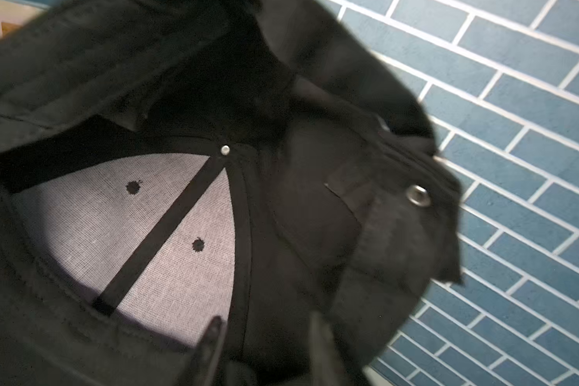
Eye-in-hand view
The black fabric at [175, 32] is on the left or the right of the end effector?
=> left
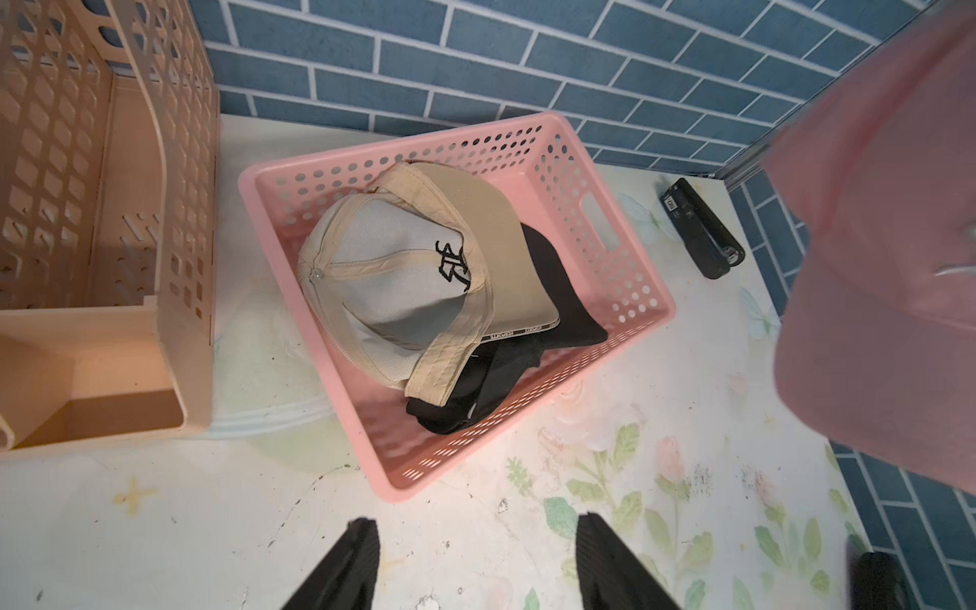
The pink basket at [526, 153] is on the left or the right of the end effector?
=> right
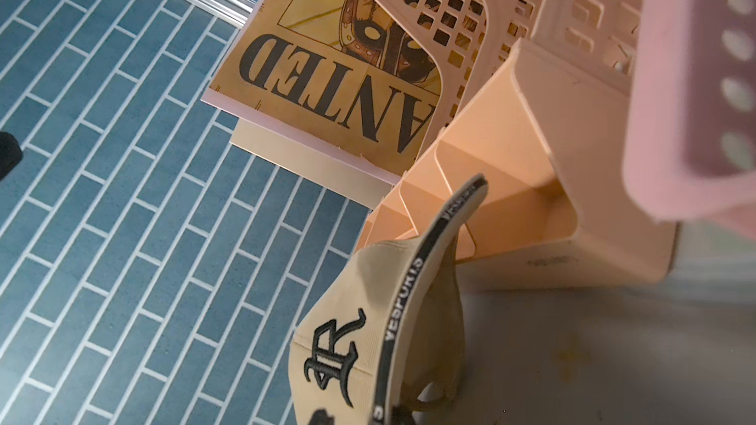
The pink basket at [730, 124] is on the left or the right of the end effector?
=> right
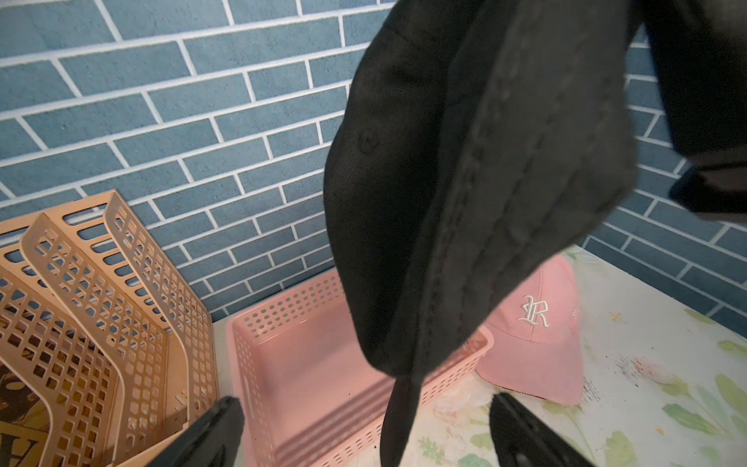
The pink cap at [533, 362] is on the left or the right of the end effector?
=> right
